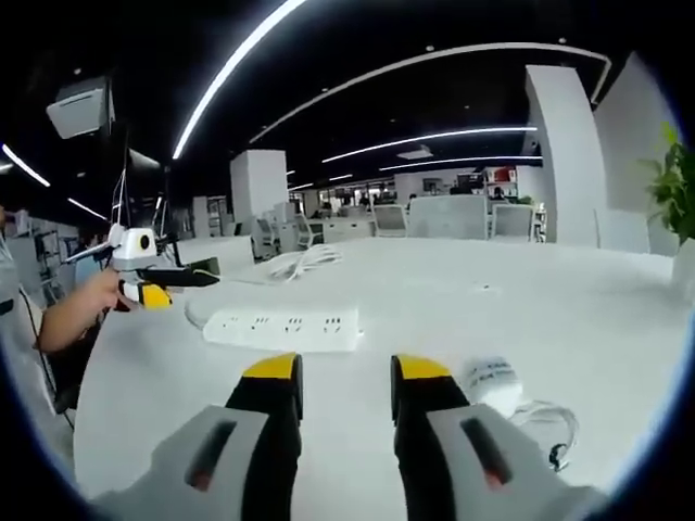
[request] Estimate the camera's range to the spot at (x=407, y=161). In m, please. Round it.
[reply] 4.6 m
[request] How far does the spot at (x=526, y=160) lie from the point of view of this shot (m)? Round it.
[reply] 3.3 m
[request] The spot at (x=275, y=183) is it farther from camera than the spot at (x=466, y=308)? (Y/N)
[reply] Y
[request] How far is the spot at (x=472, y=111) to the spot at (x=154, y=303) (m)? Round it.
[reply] 4.5 m
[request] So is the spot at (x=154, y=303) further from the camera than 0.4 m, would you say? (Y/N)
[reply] N
